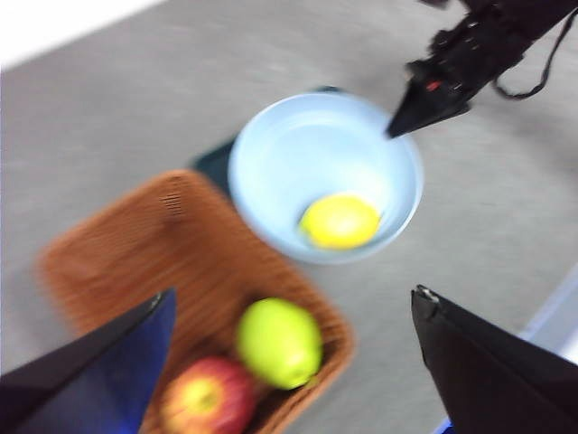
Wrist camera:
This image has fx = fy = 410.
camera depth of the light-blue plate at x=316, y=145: 50 centimetres
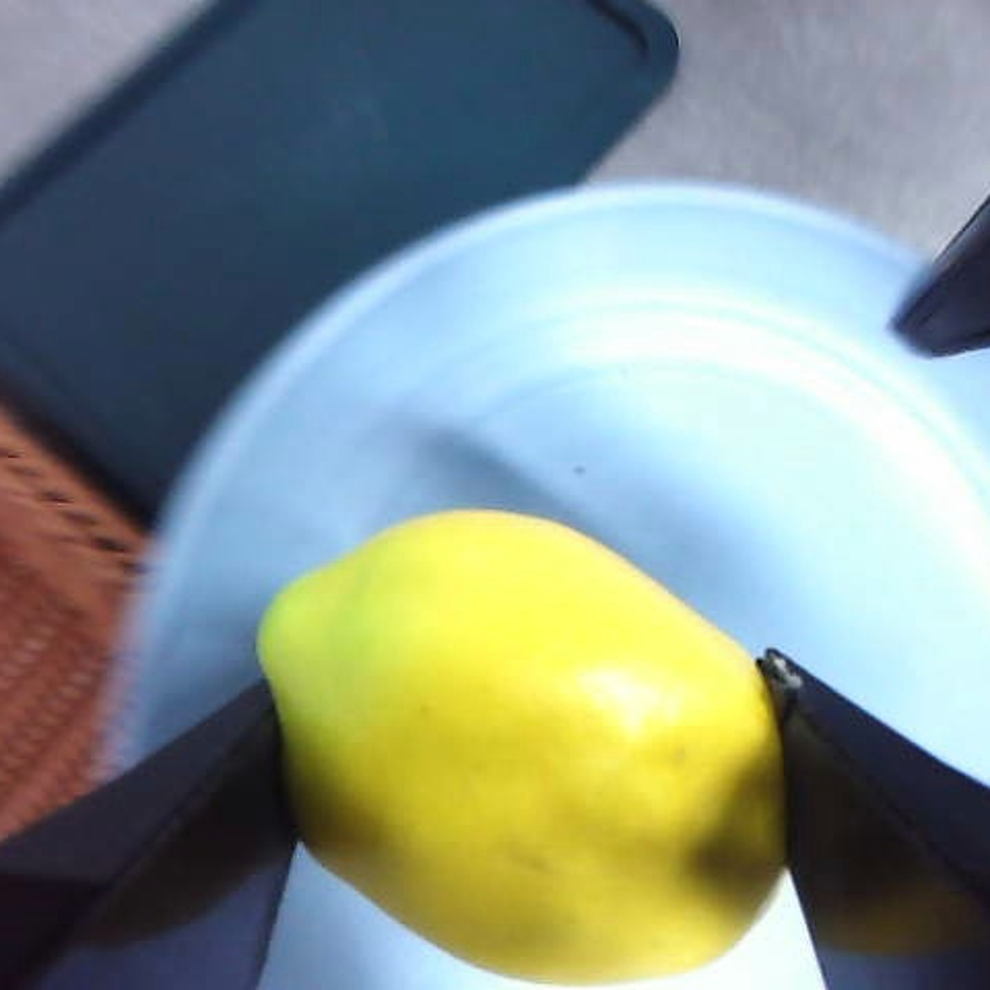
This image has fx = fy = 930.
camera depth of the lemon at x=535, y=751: 10 centimetres
